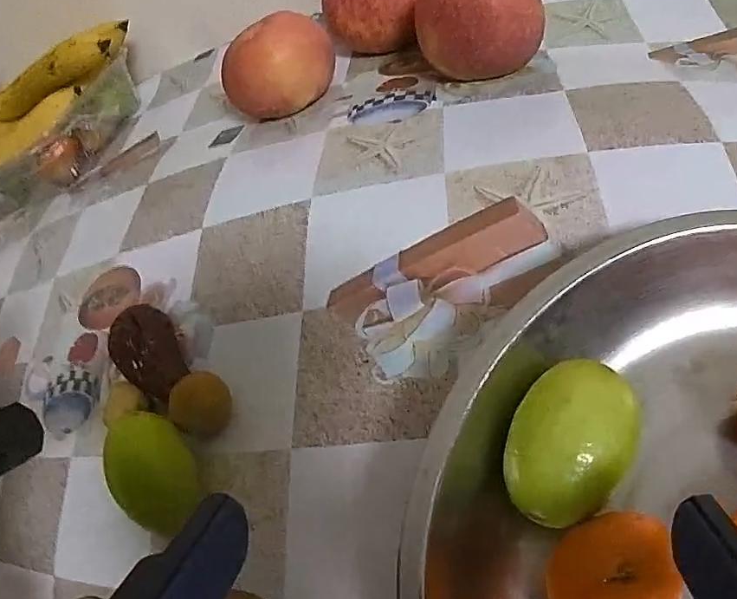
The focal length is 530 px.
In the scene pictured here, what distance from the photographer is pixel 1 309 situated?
1.092 feet

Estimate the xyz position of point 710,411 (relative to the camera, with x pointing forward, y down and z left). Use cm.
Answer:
(15.0, 3.6, -11.5)

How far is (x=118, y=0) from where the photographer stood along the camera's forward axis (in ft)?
1.306

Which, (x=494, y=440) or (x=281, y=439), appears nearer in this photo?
(x=494, y=440)

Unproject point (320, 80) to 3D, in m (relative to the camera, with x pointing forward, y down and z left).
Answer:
(0.311, -0.136, 0.033)

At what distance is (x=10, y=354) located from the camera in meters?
0.300

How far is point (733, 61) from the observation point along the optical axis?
0.809 ft

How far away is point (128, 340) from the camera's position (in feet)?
0.724

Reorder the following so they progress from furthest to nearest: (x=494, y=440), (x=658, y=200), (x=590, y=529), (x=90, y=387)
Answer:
(x=90, y=387), (x=658, y=200), (x=494, y=440), (x=590, y=529)

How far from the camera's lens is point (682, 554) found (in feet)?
0.286

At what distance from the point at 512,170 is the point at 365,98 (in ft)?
0.408

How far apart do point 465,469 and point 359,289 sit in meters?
0.100

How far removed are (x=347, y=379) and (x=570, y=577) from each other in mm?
114

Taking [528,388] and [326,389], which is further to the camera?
[326,389]

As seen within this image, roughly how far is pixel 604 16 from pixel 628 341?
0.849 feet

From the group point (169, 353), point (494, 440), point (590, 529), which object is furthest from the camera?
point (169, 353)

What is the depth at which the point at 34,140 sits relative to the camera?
360 millimetres

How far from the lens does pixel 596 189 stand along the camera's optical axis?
0.683 ft

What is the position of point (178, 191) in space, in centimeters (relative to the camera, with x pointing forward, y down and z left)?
(31.3, -6.8, 11.9)

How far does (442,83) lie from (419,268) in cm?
14.1

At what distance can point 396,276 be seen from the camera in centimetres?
22.1

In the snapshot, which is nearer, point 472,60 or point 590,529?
point 590,529

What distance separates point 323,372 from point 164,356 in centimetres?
7.3
